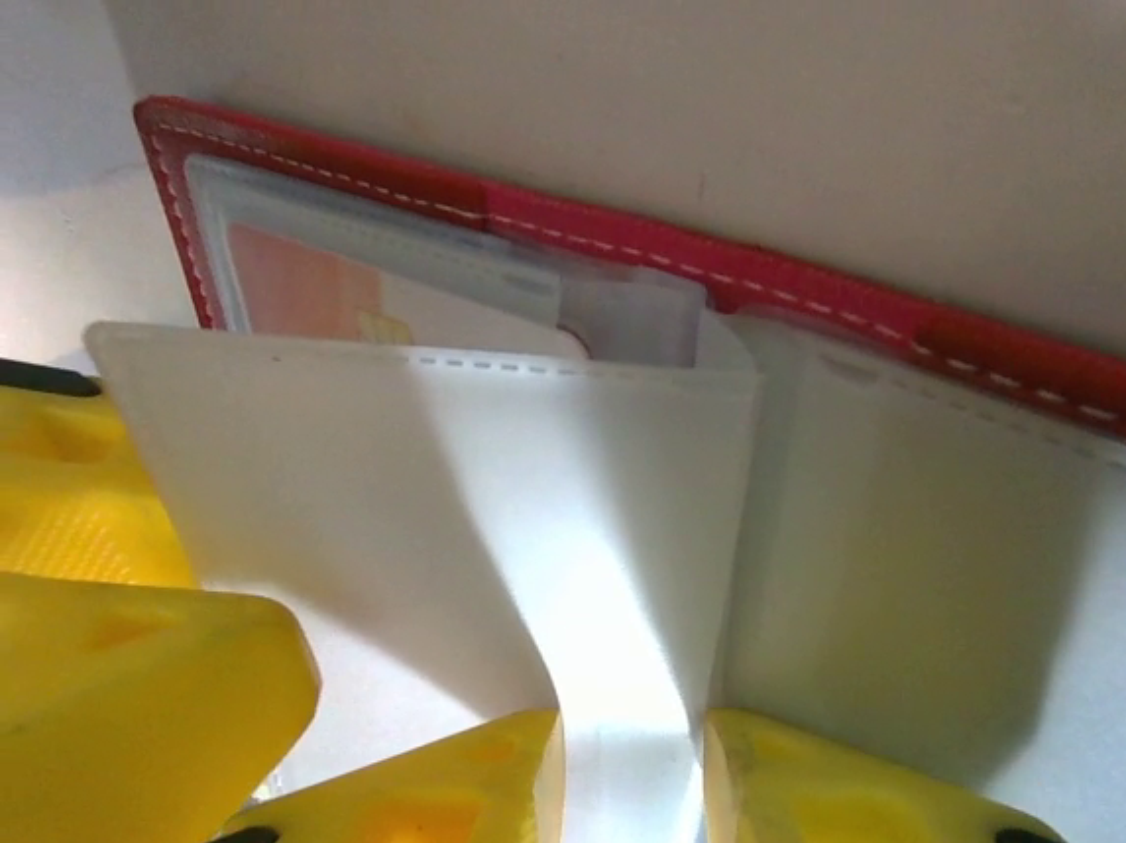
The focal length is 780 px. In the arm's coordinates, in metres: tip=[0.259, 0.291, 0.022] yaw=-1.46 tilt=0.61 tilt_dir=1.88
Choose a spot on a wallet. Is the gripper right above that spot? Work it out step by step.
Wallet: at (946, 539)
Spot straight below the gripper: (636, 747)
Offset right in the image ≈ 0.026 m
Offset up in the image ≈ 0.041 m
Image right, in the arm's axes = (cos(yaw), sin(yaw)) = (cos(-1.46), sin(-1.46)) = (0.111, -0.994)
Image up, in the arm's axes = (-sin(yaw), cos(yaw)) = (0.994, 0.111)
Move = offset right × image right + offset up × image up = 0.026 × (0.111, -0.994) + 0.041 × (0.994, 0.111) = (0.044, -0.021) m
Goal = tip + move = (0.259, 0.291) + (0.044, -0.021) = (0.303, 0.270) m
Distance to move = √(0.044² + (-0.021)²) = 0.049 m
Lined up (within 0.02 m)? 0.049 ≥ 0.02, so no
